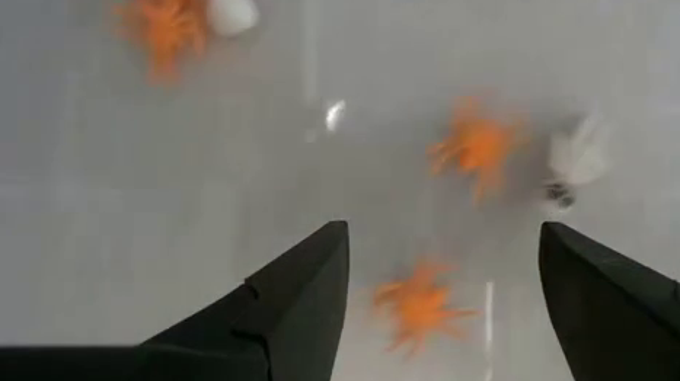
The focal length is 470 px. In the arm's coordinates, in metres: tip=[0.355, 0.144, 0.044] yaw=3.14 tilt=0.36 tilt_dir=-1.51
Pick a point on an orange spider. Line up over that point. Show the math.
Orange spider: at (415, 297)
Where the gripper would land: (445, 225)
Error right in the picture ≈ -0.010 m
Error up in the picture ≈ -0.024 m
Picture right, in the arm's axes = (cos(yaw), sin(yaw)) = (cos(3.14), sin(3.14)) = (-1.000, 0.002)
Picture up, in the arm's axes = (-sin(yaw), cos(yaw)) = (-0.002, -1.000)
Move = error right × picture right + error up × picture up = -0.010 × (-1.000, 0.002) + (-0.024) × (-0.002, -1.000) = (0.010, 0.024) m
Target = tip + move = (0.355, 0.144) + (0.010, 0.024) = (0.365, 0.168) m
Distance to move = √(0.010² + 0.024²) = 0.026 m
Lined up before moving (within 0.02 m)? 0.026 ≥ 0.02, so no
